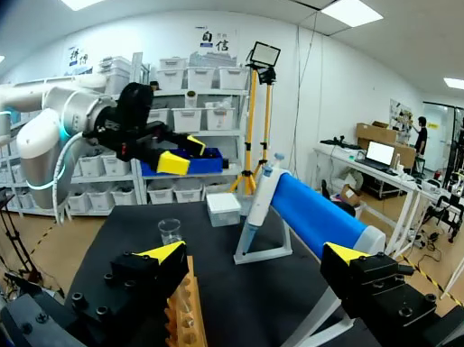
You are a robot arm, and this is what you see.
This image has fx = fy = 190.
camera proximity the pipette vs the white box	pipette
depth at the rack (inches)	7.9
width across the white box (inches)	4.4
